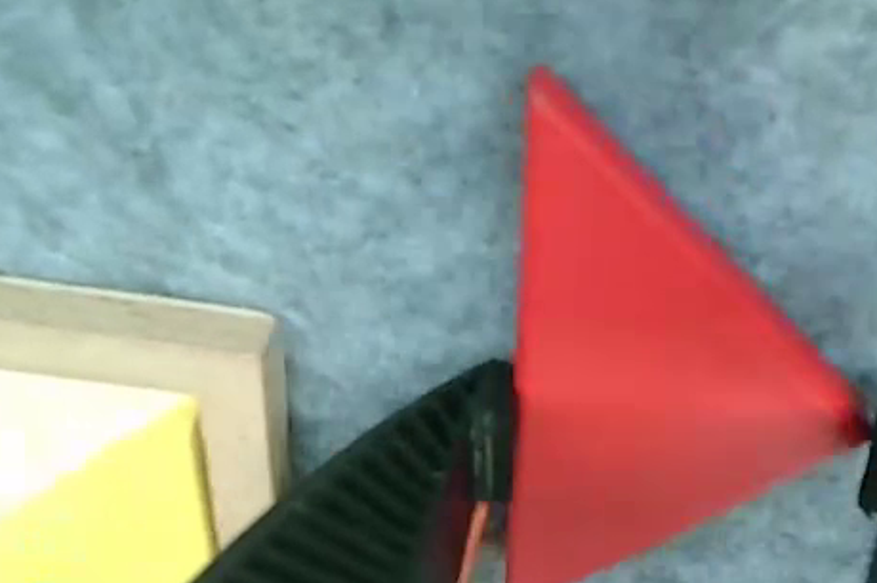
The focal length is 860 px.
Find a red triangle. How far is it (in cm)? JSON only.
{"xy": [672, 393], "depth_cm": 10.7}
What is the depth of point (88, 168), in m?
0.104
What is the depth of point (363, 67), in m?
0.095
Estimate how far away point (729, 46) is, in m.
0.091
